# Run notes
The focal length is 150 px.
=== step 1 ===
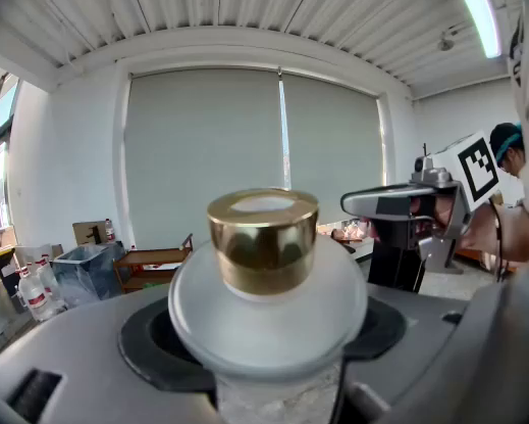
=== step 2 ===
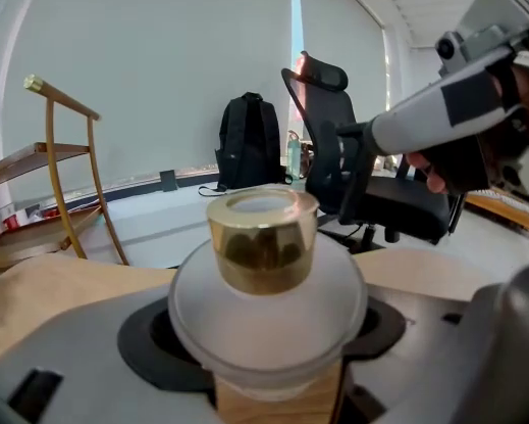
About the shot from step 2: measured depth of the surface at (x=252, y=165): 0.79 meters
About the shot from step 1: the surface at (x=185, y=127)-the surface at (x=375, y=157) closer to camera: the surface at (x=185, y=127)
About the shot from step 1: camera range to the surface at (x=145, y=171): 1.41 meters
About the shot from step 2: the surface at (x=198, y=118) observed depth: 0.70 meters
